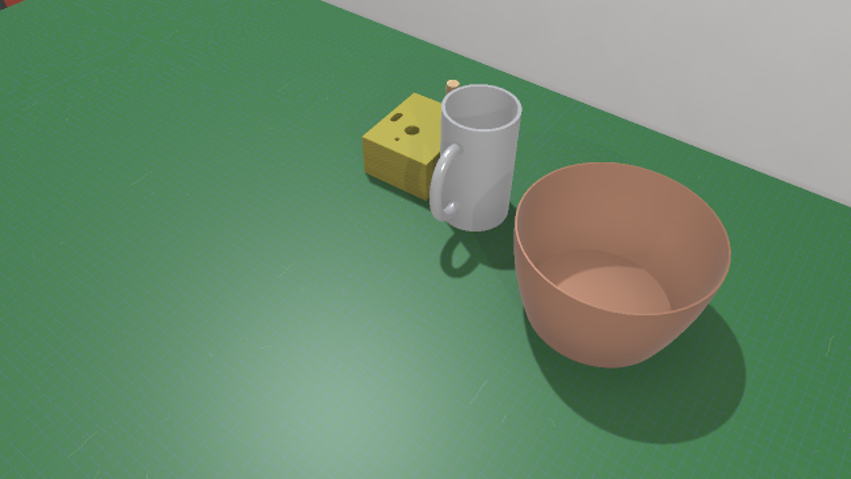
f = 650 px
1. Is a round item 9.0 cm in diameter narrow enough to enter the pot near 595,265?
yes
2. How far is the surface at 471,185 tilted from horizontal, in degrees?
90°
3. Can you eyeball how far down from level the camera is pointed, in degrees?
47°
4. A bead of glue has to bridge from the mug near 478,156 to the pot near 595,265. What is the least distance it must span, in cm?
4.2 cm
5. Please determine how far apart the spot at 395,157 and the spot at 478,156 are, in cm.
10.6 cm
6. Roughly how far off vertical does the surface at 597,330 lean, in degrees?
7°
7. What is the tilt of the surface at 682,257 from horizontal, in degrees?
78°
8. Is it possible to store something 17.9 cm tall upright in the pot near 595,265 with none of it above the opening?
no
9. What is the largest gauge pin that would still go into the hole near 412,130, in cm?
1.5 cm
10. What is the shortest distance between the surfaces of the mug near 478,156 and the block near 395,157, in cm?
0.8 cm
